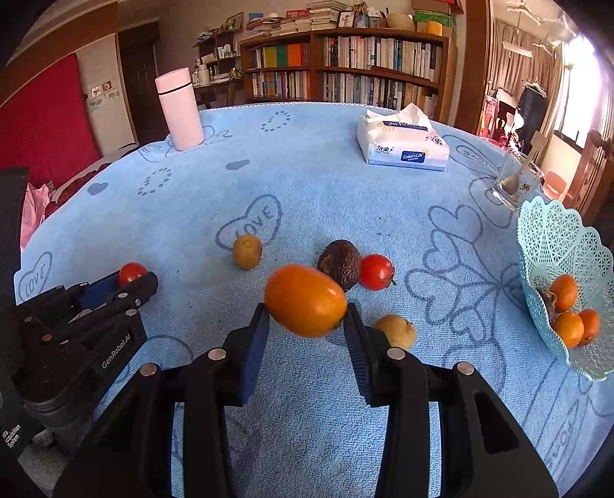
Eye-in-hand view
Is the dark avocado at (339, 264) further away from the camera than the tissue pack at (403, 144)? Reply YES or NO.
NO
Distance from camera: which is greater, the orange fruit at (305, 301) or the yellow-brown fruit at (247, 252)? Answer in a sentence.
Of the orange fruit at (305, 301) and the yellow-brown fruit at (247, 252), the more distant from the viewpoint is the yellow-brown fruit.
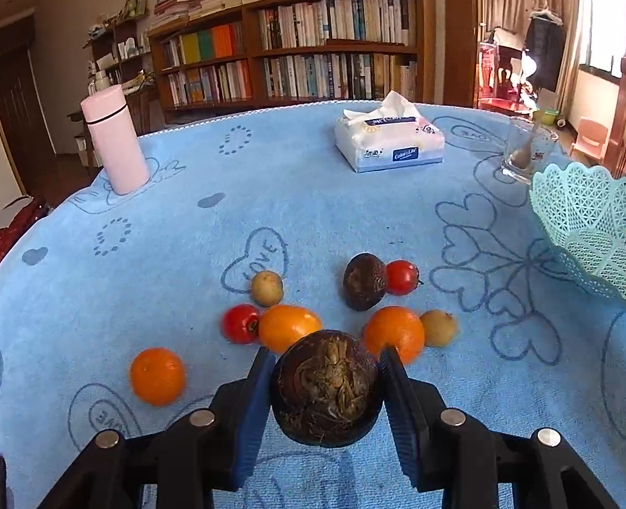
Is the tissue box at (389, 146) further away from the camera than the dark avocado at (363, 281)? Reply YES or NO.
YES
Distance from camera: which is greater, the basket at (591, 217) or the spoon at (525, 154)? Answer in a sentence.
Of the basket at (591, 217) and the spoon at (525, 154), the more distant from the viewpoint is the spoon.
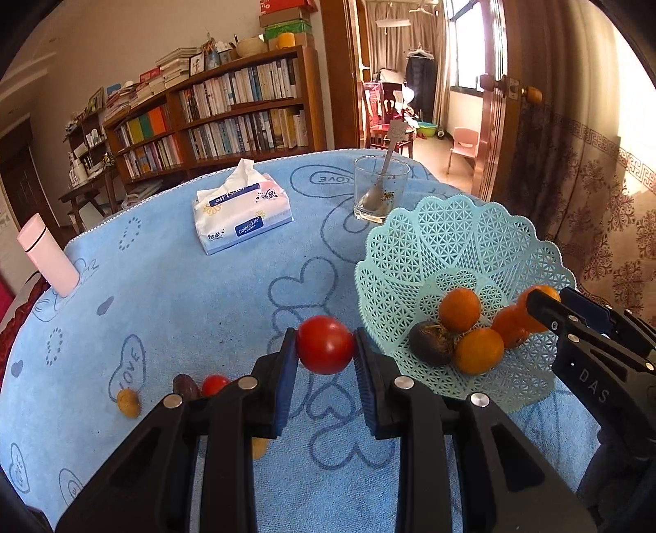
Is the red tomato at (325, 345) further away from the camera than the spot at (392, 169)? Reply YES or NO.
NO
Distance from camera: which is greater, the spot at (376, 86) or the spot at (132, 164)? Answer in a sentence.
Of the spot at (376, 86) and the spot at (132, 164), the more distant from the viewpoint is the spot at (376, 86).
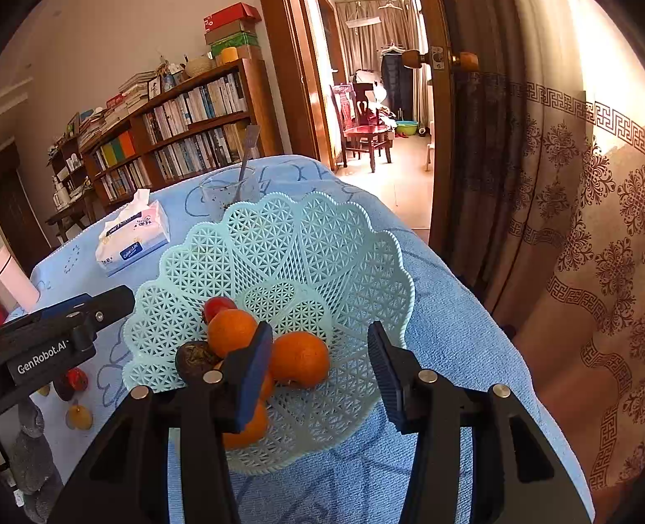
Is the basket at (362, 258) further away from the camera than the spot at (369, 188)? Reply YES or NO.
NO
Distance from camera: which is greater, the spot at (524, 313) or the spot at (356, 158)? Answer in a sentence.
Of the spot at (524, 313) and the spot at (356, 158), the more distant from the viewpoint is the spot at (356, 158).
